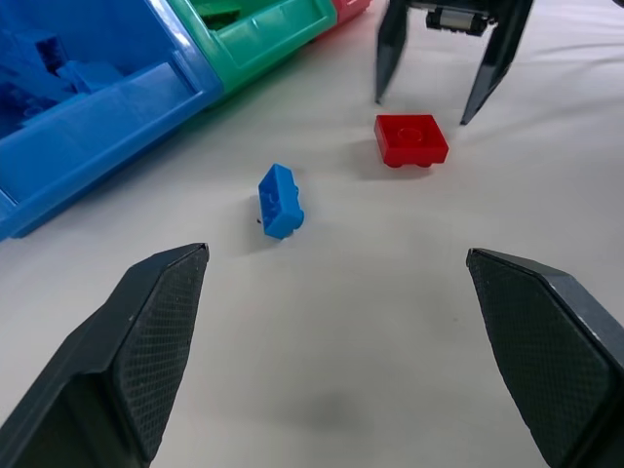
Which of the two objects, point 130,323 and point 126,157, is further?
point 126,157

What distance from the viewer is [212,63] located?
195 millimetres

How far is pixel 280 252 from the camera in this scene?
170 millimetres

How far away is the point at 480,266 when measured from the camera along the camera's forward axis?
0.096m

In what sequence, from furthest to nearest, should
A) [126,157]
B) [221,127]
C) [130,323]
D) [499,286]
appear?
[221,127], [126,157], [499,286], [130,323]

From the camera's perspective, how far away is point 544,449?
0.069 metres

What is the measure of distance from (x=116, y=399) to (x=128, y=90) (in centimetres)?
14.9

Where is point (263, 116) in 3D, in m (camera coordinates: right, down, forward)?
(-0.030, -0.074, 0.238)

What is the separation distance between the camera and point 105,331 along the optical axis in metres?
0.061

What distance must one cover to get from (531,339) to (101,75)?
235mm

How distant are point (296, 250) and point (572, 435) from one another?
12.2 cm

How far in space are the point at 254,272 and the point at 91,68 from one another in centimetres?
15.6

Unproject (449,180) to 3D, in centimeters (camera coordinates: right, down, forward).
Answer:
(7.3, -2.9, 20.2)

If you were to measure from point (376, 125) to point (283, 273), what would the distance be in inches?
4.32

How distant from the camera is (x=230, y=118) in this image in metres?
0.238

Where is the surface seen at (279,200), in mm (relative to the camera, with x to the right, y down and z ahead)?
(-14, -15, 165)

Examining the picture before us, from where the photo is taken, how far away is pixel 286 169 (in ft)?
0.592

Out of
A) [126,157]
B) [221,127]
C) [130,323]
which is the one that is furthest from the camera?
[221,127]

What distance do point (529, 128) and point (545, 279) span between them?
195mm

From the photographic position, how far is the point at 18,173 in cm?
13.6

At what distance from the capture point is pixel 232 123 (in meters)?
0.234

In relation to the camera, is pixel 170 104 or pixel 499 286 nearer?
pixel 499 286

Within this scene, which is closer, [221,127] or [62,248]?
[62,248]
